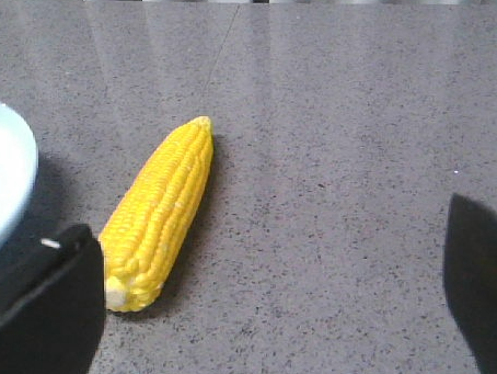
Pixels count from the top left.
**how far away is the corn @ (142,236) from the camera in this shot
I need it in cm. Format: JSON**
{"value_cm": 31.7}

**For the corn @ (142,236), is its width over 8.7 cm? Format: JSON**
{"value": false}

